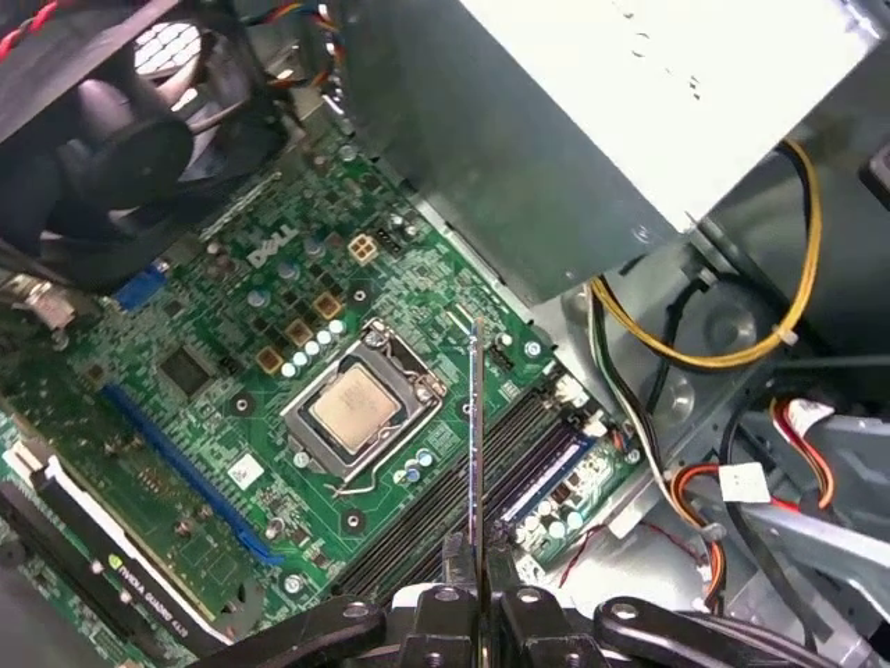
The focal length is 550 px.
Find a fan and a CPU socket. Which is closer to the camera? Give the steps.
Fan: at (109, 173), depth ≈ 15.4 cm
CPU socket: at (369, 402), depth ≈ 25.6 cm
Compare the depths: 15.4 < 25.6
Closer to the camera: fan
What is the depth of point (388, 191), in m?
0.271
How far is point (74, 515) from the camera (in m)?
0.181
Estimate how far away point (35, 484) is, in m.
0.183
